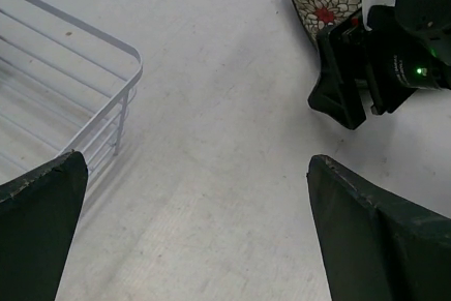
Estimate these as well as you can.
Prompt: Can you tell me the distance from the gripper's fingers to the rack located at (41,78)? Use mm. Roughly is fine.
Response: 329

